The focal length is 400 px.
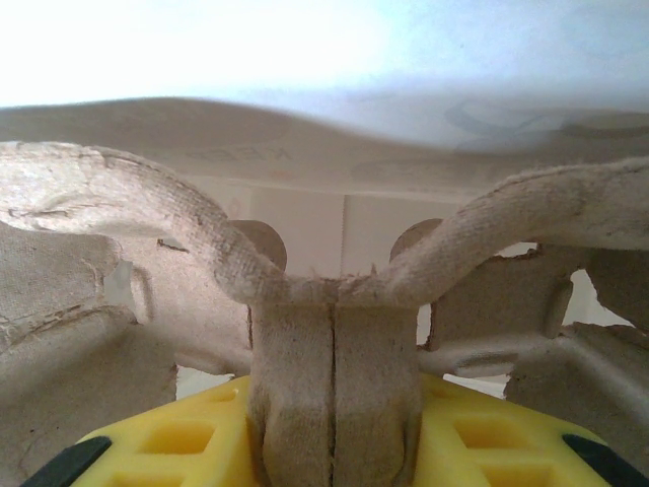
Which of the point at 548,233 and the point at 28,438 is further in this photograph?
the point at 28,438

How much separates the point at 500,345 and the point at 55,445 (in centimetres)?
11.7

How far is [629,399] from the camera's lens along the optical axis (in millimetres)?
89

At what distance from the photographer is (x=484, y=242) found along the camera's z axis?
0.220 feet

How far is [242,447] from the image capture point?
0.216 feet

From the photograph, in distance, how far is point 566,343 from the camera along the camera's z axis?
0.332 feet

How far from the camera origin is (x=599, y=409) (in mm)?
93

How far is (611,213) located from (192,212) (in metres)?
0.075

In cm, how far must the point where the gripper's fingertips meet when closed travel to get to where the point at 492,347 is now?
4.2

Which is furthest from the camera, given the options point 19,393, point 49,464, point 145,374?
point 145,374

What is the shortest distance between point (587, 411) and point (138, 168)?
0.368 ft

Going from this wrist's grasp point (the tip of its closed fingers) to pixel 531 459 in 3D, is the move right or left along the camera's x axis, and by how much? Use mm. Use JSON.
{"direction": "right", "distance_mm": 28}

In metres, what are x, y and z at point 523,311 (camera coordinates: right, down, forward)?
(0.050, 0.016, 0.100)

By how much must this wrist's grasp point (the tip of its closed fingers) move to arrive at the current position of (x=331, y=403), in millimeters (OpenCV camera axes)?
(-1, -7, -23)

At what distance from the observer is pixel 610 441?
0.294ft

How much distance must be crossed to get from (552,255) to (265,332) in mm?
71

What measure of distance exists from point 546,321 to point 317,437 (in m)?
0.067

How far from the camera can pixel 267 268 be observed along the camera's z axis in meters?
0.072

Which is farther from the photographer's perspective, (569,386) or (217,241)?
(569,386)

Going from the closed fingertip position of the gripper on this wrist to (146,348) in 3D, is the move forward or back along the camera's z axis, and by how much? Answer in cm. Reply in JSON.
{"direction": "forward", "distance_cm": 2.2}

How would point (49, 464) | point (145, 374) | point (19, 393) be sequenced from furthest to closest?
1. point (145, 374)
2. point (19, 393)
3. point (49, 464)

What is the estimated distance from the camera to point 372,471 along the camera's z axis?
0.231 feet

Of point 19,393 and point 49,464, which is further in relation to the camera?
point 19,393

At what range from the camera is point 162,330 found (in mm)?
112

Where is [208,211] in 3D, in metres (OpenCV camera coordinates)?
(-0.021, -0.007, 0.073)

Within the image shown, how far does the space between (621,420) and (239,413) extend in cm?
8.5

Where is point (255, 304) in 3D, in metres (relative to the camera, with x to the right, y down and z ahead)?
(-0.013, 0.010, 0.073)
